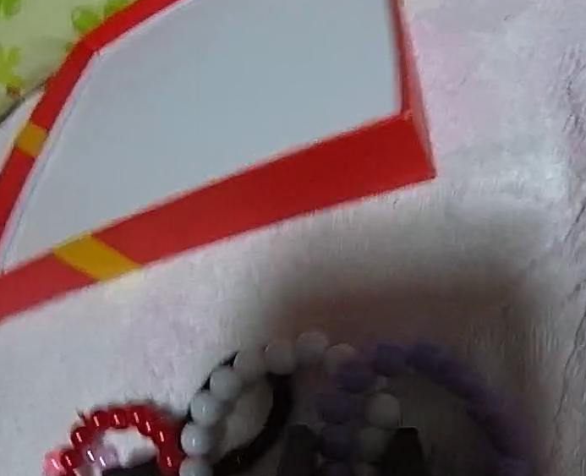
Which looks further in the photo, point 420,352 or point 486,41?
point 486,41

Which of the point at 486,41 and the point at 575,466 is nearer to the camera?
the point at 575,466

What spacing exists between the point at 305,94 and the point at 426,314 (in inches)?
4.79

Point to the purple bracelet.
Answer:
(473, 386)

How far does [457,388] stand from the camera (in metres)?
0.122

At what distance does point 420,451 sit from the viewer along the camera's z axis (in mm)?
103

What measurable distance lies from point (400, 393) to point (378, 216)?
6.1 cm

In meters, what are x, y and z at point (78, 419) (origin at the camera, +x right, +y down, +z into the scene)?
(-0.087, 0.069, 0.186)

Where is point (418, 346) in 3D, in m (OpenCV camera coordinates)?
(0.033, 0.028, 0.132)

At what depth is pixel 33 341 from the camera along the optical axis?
233mm

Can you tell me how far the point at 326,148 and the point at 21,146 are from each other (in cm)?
27.1

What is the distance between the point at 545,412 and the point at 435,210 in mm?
72

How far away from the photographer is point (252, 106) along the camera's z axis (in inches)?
9.31

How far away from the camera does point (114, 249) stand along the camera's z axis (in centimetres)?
20.1

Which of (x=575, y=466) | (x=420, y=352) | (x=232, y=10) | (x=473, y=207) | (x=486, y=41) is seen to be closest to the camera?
(x=575, y=466)

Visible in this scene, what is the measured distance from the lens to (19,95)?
51.5cm

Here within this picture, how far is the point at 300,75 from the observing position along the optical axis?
0.763ft

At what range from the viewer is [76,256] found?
0.206 m
